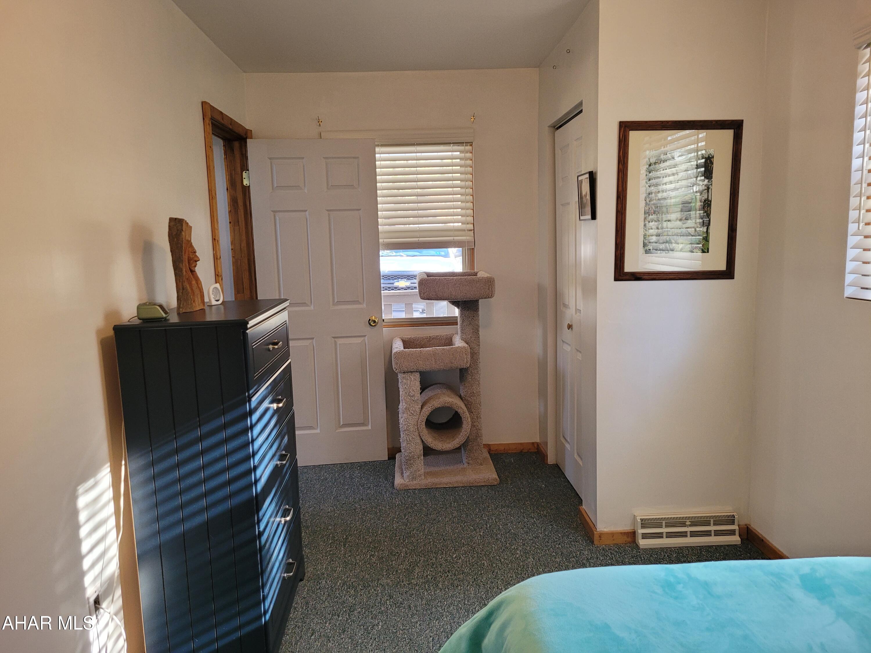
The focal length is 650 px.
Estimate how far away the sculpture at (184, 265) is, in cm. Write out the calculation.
Opposite edges: (180, 218), (191, 311)
True size ~ 32.6 cm
Size in the image = sqrt((191 - 180)**2 + (311 - 218)**2) = 94 px
Depth = focal length * true size / size in the image = 650 * 32.6 / 94 = 225.4 cm
